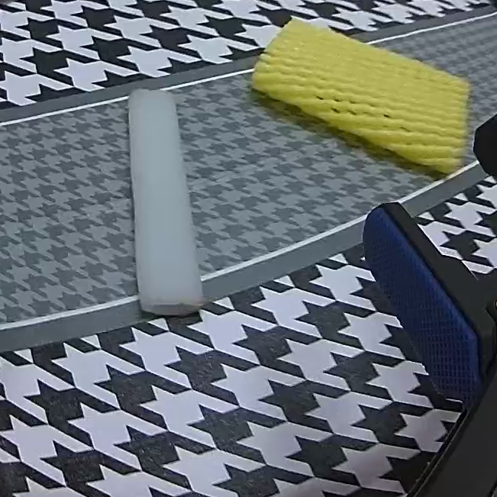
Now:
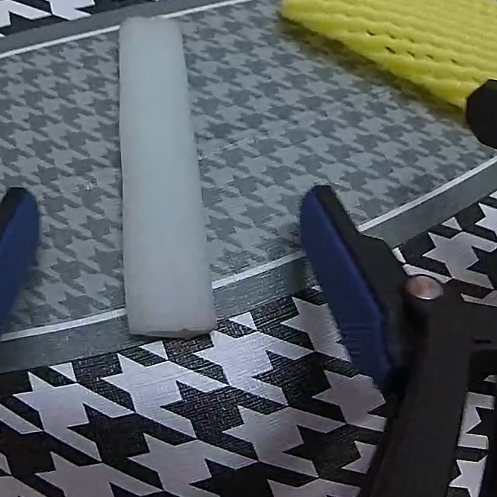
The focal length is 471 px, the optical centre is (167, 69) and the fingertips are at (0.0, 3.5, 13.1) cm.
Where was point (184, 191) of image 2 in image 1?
[178, 213]
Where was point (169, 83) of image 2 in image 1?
[166, 138]
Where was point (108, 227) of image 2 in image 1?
[123, 239]
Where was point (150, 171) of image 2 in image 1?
[154, 198]
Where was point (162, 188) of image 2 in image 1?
[163, 210]
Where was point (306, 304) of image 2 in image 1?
[270, 292]
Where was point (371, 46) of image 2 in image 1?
[320, 108]
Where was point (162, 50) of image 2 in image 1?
[160, 113]
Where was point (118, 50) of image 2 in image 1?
[127, 114]
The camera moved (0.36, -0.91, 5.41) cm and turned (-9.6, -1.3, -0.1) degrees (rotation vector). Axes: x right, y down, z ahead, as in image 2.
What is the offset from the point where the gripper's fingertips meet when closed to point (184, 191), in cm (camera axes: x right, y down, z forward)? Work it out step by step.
Match in image 1: (178, 213)
Lens distortion: small
Without the rotation = (178, 213) rotated by (9.6, 1.3, 0.1) degrees = (188, 130)
Disparity in y = 130 - 191 = -61 px
Pixels from centre = 130 - 69 = 61 px
Depth = (focal length * move down - pixels from centre * move ahead) / disparity = (471 * (-0.91) - 61 * 5.41) / (-61) = (-428.61 - 330.01) / (-61) = -758.62 / (-61) = 12.4 cm
Right of the camera = (x - centre x) * depth / focal length = (184 - 167) * 12.4 / 471 = 0.4 cm
Down from the camera = (y - centre y) * depth / focal length = (191 - 69) * 12.4 / 471 = 3.2 cm
From the fingertips = (right, down, depth) - fingertips = (0.4, 3.2, 12.4) - (0.0, 3.5, 13.1) = (0.4, -0.3, -0.7) cm
Between the fingers? yes
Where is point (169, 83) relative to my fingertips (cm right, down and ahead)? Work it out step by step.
Match in image 1: (166, 138)
Lens distortion: small
Without the rotation = (166, 138) rotated by (9.6, 1.3, 0.1) degrees = (177, 59)
Disparity in y = 59 - 83 = -24 px
Pixels from centre = 59 - 69 = -10 px
Depth = (focal length * move down - pixels from centre * move ahead) / disparity = (471 * (-0.91) - (-10) * 5.41) / (-24) = (-428.61 - (-54.1)) / (-24) = -374.51 / (-24) = 15.6 cm
Right of the camera = (x - centre x) * depth / focal length = (169 - 167) * 15.6 / 471 = 0.1 cm
Down from the camera = (y - centre y) * depth / focal length = (83 - 69) * 15.6 / 471 = 0.5 cm
From the fingertips = (right, down, depth) - fingertips = (0.1, 0.5, 15.6) - (0.0, 3.5, 13.1) = (0.1, -3.0, 2.5) cm
Between the fingers? no
